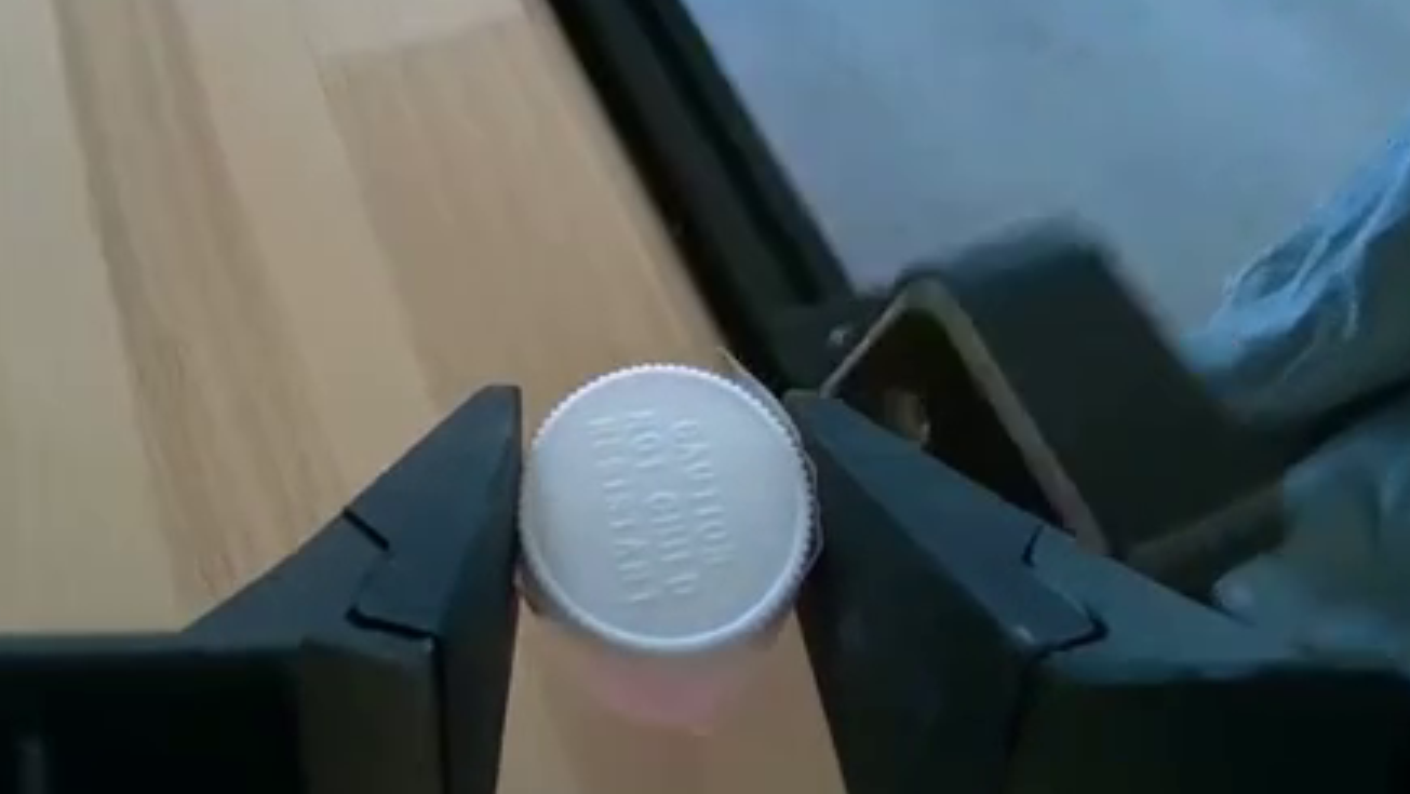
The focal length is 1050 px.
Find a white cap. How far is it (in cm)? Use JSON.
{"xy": [669, 503], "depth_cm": 9.6}
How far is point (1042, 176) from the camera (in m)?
1.219
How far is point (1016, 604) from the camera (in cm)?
6.4
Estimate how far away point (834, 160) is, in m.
1.213
